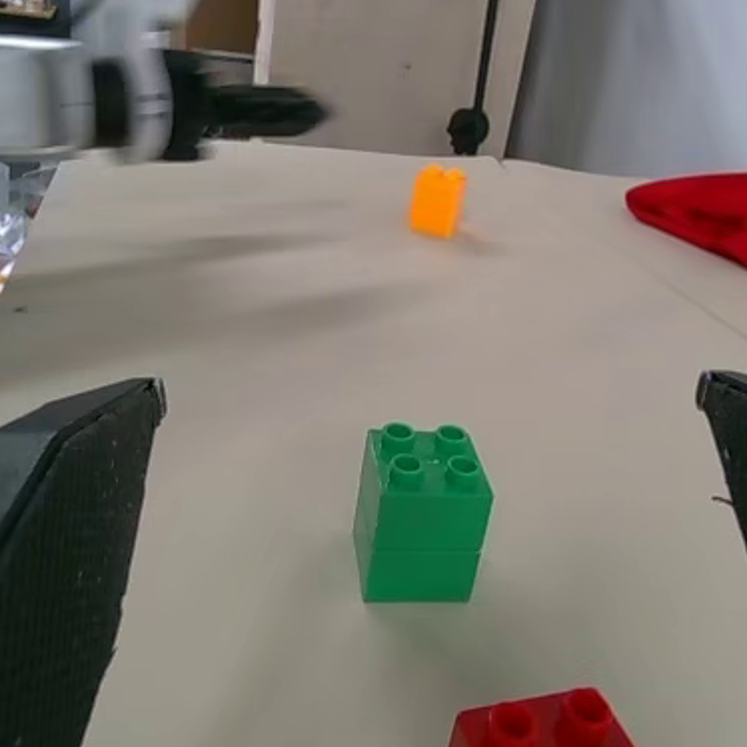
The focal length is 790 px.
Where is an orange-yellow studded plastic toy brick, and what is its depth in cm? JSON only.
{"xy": [436, 208], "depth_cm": 55.6}
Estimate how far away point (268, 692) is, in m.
0.193
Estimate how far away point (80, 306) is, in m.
0.372
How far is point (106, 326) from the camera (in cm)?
36.0
